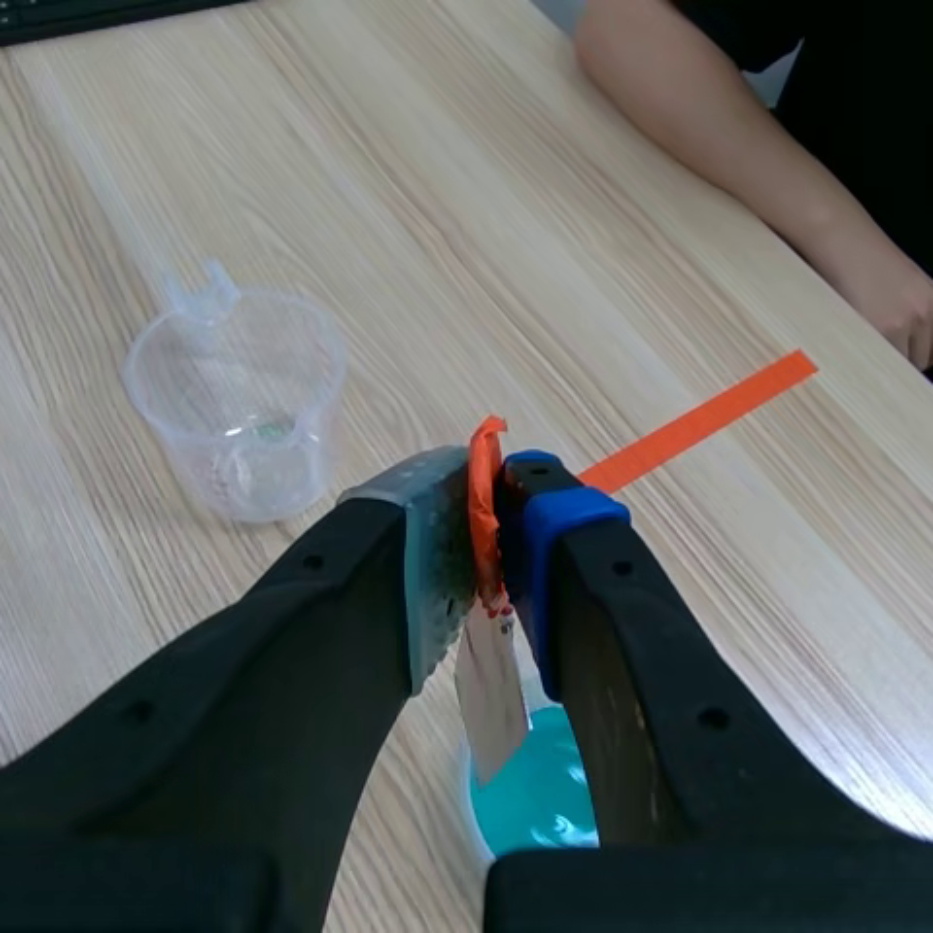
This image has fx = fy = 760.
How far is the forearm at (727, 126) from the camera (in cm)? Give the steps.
Physical size ≈ 6.9 cm
Endpoints: (688, 166), (757, 97)
Size in the image = √((757 - 688)² + (166 - 97)²) = 98 px
Distance from the camera = focal length · physical size / size in the image = 760 · 6.9 / 98 = 53.5 cm
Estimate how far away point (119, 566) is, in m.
0.376
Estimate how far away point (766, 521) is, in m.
0.440
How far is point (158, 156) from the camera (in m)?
0.513
